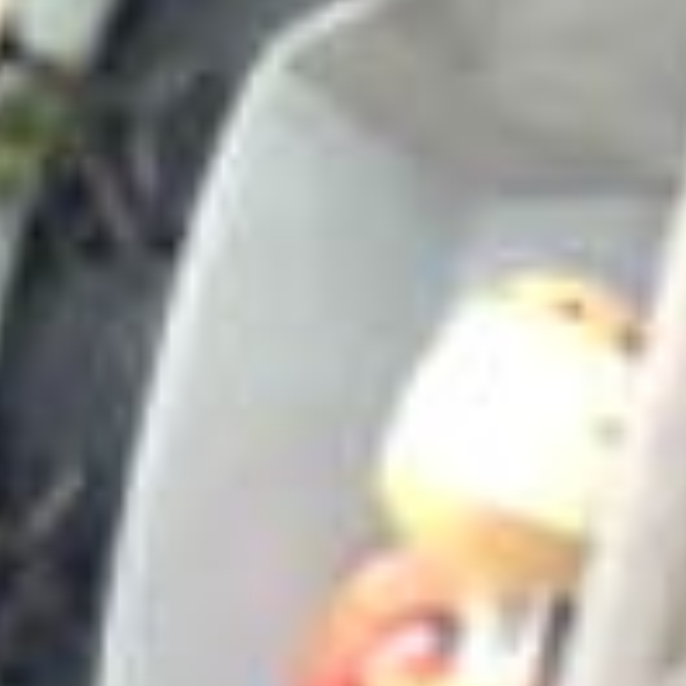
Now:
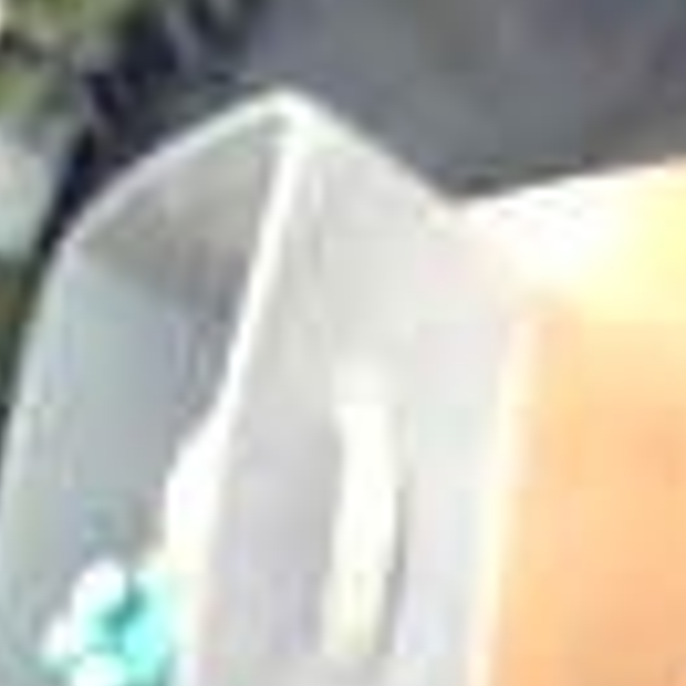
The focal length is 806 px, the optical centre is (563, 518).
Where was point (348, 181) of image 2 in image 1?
out of view
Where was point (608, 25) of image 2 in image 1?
out of view
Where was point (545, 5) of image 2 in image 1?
out of view
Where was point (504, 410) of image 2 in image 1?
out of view
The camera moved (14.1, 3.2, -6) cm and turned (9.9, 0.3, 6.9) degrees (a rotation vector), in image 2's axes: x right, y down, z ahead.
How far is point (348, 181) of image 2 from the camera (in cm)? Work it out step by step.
Same point in image 1: out of view, so can't triangulate
Estimated depth ~ 31.7 cm
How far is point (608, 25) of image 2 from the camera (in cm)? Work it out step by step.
Same point in image 1: out of view, so can't triangulate
Estimated depth ~ 143.2 cm
